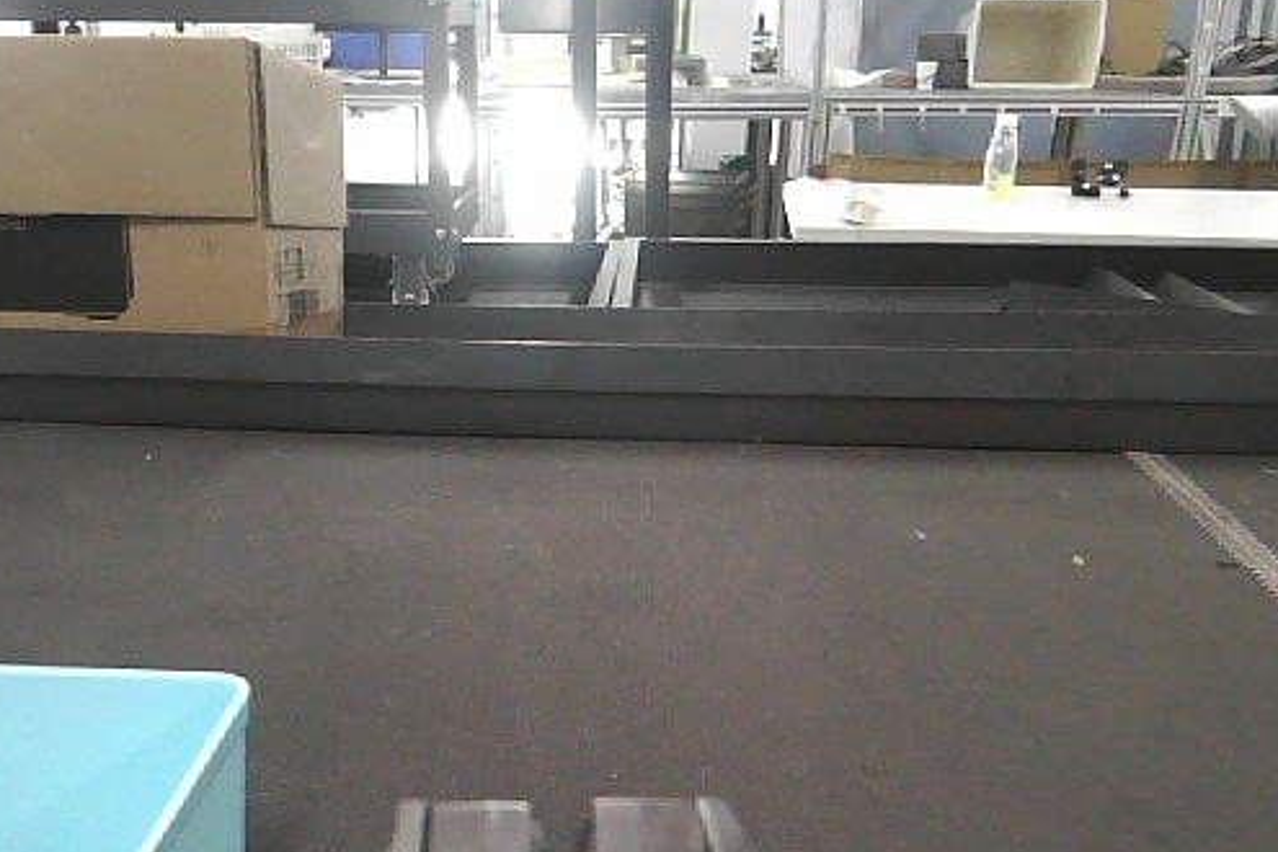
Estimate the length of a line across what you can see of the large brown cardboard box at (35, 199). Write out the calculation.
Actual span ≈ 21.2 cm
Edge pixels: (34, 324), (38, 40)
Apparent span = sqrt((38 - 34)^2 + (324 - 40)^2) = 284 px
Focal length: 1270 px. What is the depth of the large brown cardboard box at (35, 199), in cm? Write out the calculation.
Depth = focal length * actual span / apparent span = 1270 * 21.2 / 284 = 94.8 cm
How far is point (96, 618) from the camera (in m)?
0.726
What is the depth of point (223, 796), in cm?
44.8
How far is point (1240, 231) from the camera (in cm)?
207.6
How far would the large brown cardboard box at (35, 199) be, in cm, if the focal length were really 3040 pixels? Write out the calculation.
Depth = focal length * actual span / apparent span = 3040 * 21.2 / 284 = 226.9 cm
